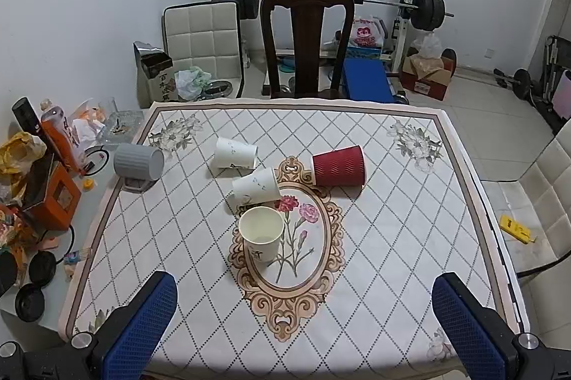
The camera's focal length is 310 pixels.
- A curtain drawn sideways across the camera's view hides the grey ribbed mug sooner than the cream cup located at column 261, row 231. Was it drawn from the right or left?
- left
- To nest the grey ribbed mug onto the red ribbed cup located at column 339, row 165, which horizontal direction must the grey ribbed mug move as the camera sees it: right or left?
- right
